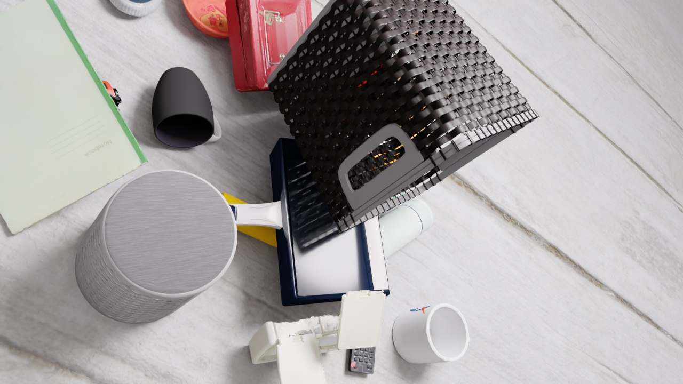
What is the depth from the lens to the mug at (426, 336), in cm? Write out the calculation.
Edges: (392, 333), (468, 333)
Actual size across the view ~ 13.0 cm
Apparent size = 468 - 392 = 76 px
Focal length ~ 490 px
Depth = focal length * actual size / apparent size = 490 * 13.0 / 76 = 83.8 cm
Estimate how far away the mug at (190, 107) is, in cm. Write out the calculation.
Edges: (184, 67), (184, 148)
Actual size across the view ~ 12.1 cm
Apparent size = 148 - 67 = 81 px
Depth = focal length * actual size / apparent size = 490 * 12.1 / 81 = 73.2 cm
